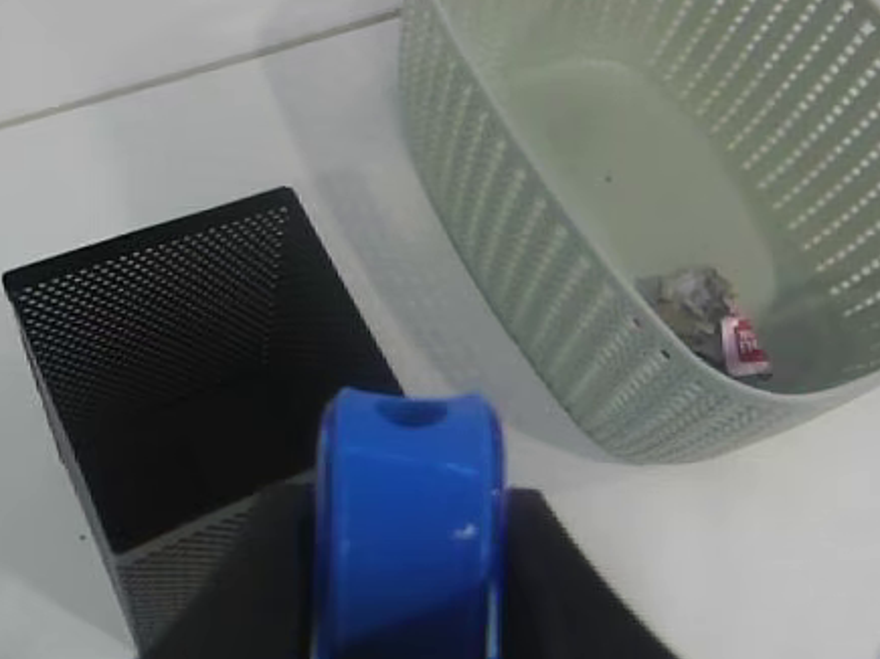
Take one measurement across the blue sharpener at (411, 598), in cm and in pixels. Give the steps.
Physical size ~ 1.8 cm
Endpoints: (315, 595), (499, 601)
Apparent size = sqrt((499 - 315)**2 + (601 - 595)**2) = 184 px
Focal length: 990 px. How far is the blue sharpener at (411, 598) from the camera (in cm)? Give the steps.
Depth = focal length * physical size / apparent size = 990 * 1.8 / 184 = 9.7 cm
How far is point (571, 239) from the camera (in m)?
0.287
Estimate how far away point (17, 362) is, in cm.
32.8
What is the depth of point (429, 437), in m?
0.100
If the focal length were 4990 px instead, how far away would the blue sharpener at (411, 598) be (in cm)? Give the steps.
Depth = focal length * physical size / apparent size = 4990 * 1.8 / 184 = 48.8 cm
